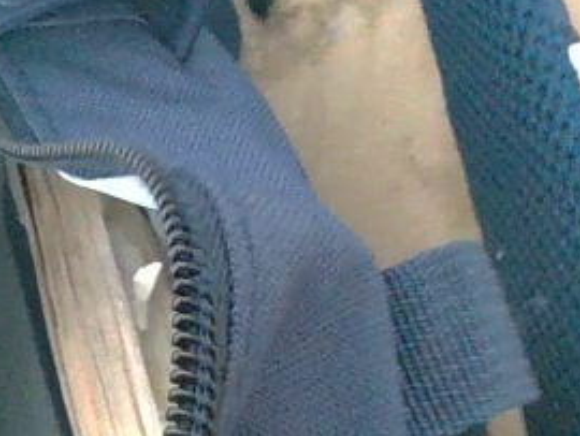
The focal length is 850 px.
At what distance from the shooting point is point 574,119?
18.1cm

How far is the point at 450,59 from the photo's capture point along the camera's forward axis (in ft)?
0.709

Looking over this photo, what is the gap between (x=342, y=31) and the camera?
26.8cm

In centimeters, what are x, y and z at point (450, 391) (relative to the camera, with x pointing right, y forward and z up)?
(2.4, 13.3, -2.7)

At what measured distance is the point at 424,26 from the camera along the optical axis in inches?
9.65

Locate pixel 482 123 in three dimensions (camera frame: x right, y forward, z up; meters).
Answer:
(0.044, 0.205, 0.022)

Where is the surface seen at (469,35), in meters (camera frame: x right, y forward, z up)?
(0.041, 0.208, 0.043)

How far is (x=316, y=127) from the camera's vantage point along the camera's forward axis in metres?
0.274

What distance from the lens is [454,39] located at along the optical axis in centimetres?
21.3

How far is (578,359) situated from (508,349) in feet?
0.150

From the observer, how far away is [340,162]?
266 millimetres

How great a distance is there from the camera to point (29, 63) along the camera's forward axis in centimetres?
12.5

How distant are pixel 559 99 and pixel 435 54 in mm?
48

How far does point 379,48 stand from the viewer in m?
0.257
